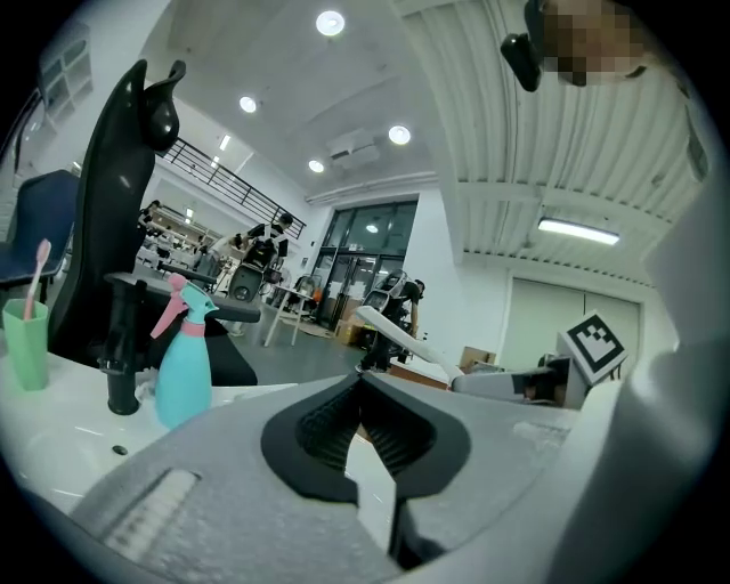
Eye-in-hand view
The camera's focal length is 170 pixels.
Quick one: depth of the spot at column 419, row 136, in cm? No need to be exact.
326
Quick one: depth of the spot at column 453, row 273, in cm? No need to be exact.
343
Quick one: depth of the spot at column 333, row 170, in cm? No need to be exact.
525
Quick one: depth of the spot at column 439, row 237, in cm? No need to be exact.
378
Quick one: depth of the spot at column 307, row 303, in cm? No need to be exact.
561
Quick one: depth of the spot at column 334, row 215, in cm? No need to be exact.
632
